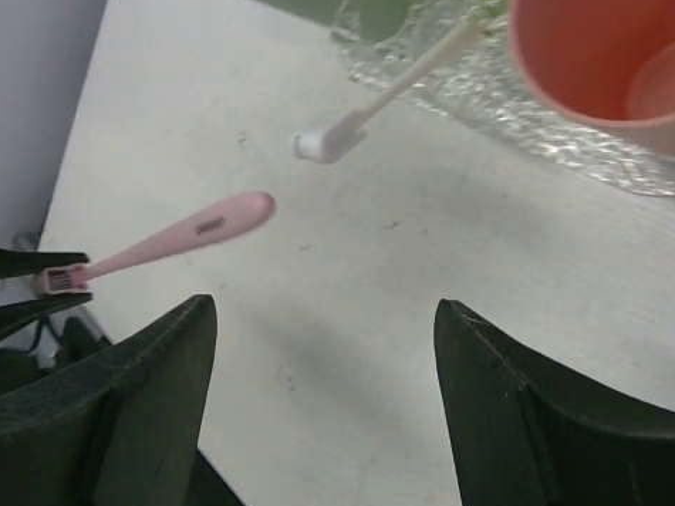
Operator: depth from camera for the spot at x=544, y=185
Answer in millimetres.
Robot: The spot at x=544, y=185 sits about 319 millimetres away.
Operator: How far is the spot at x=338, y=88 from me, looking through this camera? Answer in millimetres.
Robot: 416 millimetres.
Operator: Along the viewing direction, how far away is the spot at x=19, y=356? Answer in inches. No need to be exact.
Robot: 20 inches from the camera.
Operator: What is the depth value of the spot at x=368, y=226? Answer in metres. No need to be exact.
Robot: 0.39 metres or so.
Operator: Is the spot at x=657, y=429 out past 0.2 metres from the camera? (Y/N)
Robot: N
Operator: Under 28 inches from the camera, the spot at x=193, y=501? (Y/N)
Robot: Y
